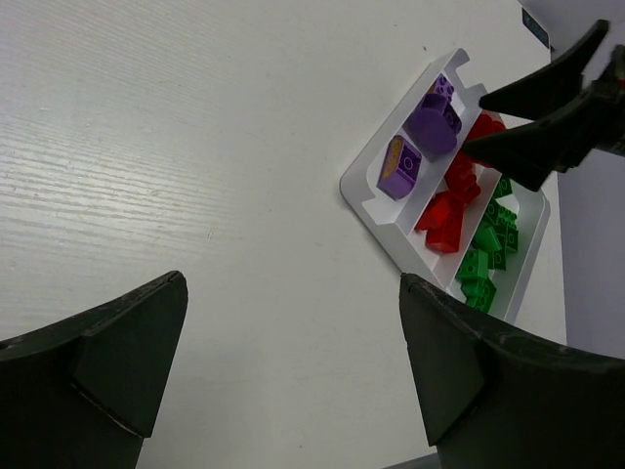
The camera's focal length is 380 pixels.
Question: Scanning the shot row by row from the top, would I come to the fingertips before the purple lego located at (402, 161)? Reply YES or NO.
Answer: NO

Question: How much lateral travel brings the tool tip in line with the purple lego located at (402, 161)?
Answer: right 10.5 centimetres

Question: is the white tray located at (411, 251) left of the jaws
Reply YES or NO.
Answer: NO

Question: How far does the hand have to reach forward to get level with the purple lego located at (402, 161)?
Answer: ~23.1 centimetres

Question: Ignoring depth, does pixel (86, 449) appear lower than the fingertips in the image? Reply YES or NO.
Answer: YES

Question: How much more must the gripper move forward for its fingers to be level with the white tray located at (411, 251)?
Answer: ~14.5 centimetres

